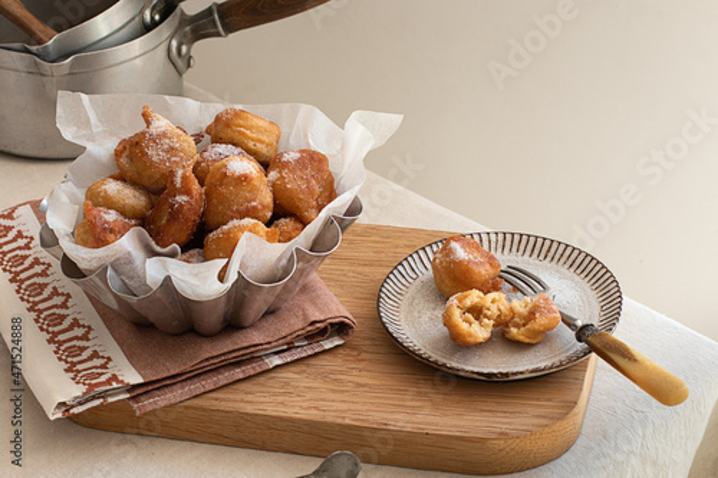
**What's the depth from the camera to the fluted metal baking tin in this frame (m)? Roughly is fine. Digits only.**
0.86

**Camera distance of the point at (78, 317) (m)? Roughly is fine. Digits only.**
0.92

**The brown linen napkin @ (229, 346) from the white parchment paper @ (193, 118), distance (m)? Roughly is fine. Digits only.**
0.21

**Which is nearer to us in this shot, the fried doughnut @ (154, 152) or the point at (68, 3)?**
fried doughnut @ (154, 152)

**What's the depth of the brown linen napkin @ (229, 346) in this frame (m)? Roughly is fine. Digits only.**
0.88

